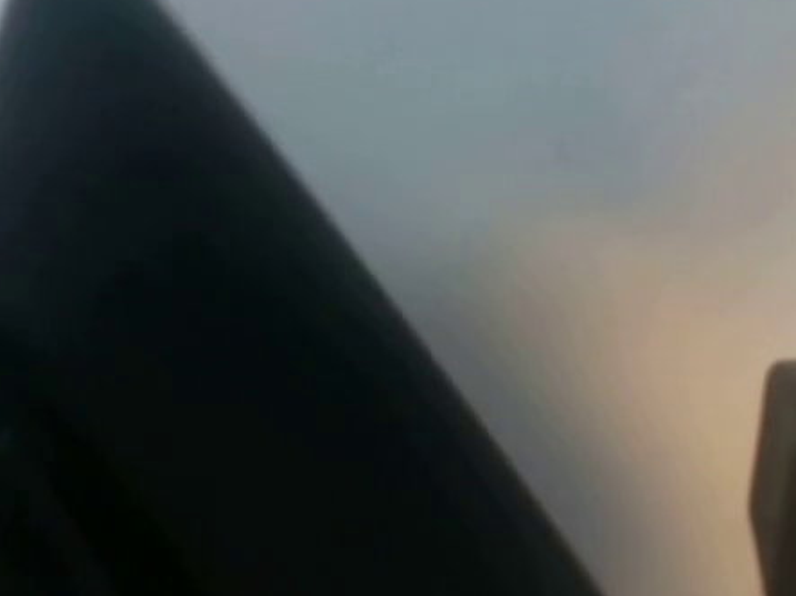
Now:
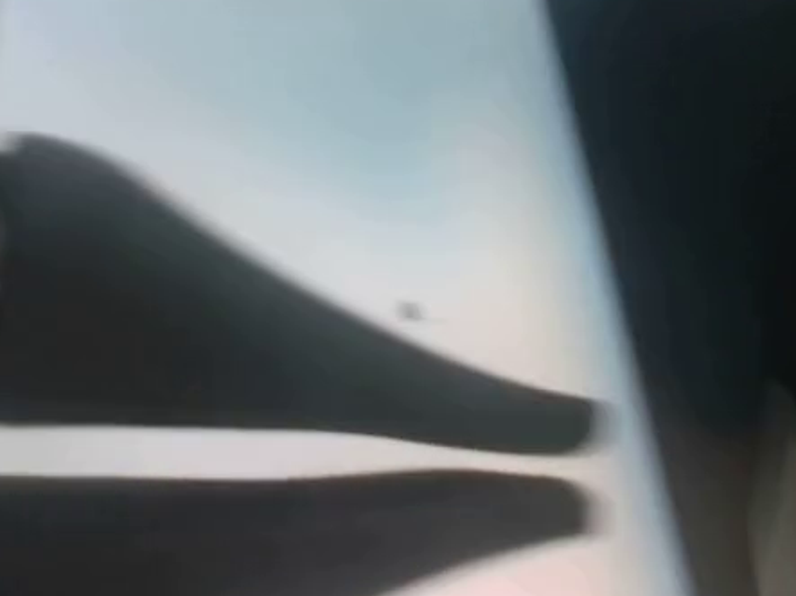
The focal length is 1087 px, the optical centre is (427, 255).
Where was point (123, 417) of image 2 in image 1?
moved
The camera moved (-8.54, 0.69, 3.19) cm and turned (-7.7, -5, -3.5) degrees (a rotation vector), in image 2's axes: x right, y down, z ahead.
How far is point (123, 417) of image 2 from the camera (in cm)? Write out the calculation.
Same point in image 1: it moved, so can't triangulate
Estimated depth ≈ 12.2 cm
